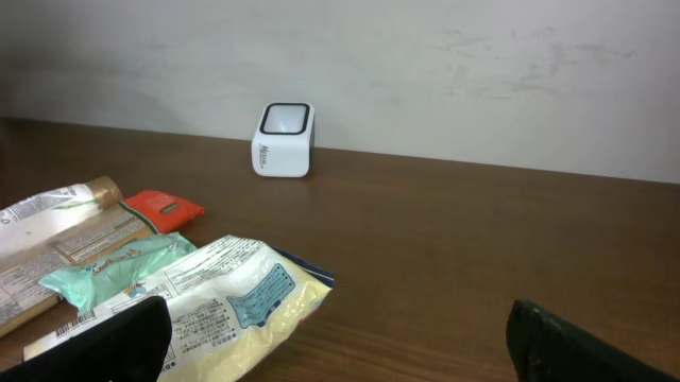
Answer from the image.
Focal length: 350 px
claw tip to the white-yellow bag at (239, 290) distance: 223 millimetres
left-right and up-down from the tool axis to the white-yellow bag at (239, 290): left by 85 millimetres / down by 130 millimetres
